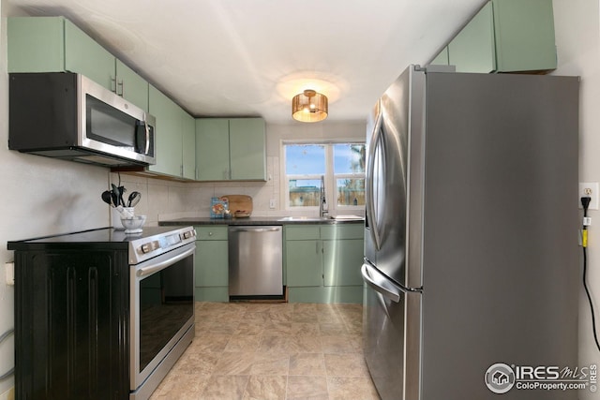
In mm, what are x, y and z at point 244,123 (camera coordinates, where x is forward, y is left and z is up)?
(3170, 689, 950)

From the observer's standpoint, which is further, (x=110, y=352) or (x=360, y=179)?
(x=360, y=179)

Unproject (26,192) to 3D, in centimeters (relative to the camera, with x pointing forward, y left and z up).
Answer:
(142, 152, 4)

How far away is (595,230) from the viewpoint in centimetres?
115

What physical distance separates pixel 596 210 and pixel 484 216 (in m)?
0.52

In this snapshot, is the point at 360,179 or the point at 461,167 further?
the point at 360,179

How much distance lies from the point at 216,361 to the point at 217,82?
226 cm

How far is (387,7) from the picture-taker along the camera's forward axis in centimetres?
142

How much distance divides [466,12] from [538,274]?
143cm

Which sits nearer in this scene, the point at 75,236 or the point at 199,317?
the point at 75,236

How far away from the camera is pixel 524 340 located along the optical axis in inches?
44.3

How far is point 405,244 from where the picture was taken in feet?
3.62

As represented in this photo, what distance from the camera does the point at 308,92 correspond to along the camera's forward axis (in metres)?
2.28

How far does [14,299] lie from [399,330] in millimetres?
1959

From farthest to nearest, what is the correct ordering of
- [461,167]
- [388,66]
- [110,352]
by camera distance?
1. [388,66]
2. [110,352]
3. [461,167]

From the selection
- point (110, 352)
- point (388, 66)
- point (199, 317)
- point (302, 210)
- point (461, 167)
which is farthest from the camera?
point (302, 210)

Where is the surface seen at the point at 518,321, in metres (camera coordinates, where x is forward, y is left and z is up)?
(1.12, -0.96, -0.53)

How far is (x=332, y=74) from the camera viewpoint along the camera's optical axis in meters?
2.16

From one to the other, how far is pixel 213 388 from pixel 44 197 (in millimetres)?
1531

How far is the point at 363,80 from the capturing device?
2275 millimetres

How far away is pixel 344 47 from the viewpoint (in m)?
1.78

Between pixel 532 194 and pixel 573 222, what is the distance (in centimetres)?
23

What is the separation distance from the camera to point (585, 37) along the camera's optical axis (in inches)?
46.9
